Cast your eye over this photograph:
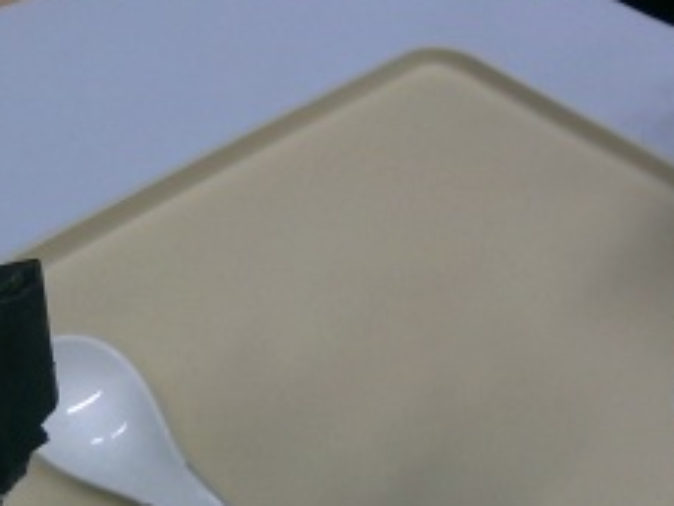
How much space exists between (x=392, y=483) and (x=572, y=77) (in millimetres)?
321

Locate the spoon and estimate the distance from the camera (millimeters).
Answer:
(163, 478), 219 millimeters

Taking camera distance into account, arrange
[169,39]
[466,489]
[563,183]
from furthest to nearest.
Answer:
1. [169,39]
2. [563,183]
3. [466,489]

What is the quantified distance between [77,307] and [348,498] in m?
0.14

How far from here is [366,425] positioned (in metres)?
0.25

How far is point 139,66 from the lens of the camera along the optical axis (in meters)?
0.39

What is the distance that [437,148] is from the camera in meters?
0.37

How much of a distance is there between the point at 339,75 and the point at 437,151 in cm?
9.0

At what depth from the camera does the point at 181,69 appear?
392 mm

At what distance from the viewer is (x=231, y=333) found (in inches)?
10.44

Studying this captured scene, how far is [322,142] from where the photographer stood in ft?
1.17

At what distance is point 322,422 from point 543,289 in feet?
0.42

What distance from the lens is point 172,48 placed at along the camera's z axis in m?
0.41

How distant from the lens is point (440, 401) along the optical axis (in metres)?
0.26

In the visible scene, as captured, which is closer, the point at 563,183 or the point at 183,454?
the point at 183,454

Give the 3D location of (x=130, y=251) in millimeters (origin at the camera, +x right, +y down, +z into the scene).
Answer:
(-94, -1, 287)

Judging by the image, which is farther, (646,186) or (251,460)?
(646,186)

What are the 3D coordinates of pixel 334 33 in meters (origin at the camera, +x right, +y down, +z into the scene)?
(-0.003, -0.151, 0.442)
